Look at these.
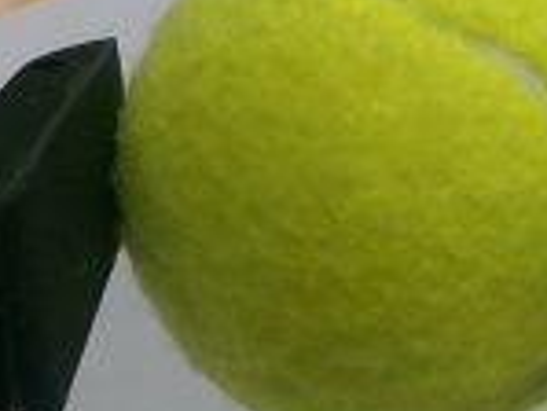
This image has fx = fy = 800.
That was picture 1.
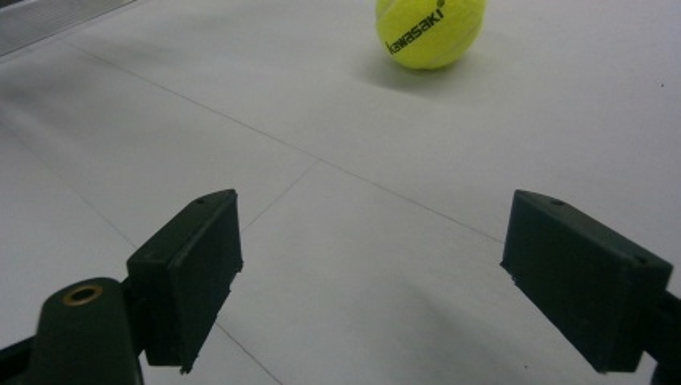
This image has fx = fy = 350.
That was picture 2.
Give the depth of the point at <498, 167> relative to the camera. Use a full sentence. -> The depth of the point at <498, 167> is 172 millimetres.
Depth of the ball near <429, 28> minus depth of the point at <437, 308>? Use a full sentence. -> The range offset of the ball near <429, 28> beyond the point at <437, 308> is 67 millimetres.
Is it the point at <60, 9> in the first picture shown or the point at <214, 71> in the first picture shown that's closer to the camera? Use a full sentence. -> Of the point at <60, 9> in the first picture shown and the point at <214, 71> in the first picture shown, the one in front from the camera's view is the point at <214, 71> in the first picture shown.
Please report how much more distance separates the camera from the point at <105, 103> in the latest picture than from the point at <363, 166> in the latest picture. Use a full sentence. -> The difference in camera distance, the point at <105, 103> in the latest picture minus the point at <363, 166> in the latest picture, is 75 millimetres.
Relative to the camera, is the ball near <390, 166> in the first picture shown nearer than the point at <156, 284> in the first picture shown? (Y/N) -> Y.
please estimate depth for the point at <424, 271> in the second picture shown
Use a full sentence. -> The estimated depth of the point at <424, 271> in the second picture shown from the camera is 139 millimetres.
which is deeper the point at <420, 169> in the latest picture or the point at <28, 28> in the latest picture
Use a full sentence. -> From the camera's viewpoint, the farther of the point at <420, 169> in the latest picture and the point at <28, 28> in the latest picture is the point at <28, 28> in the latest picture.
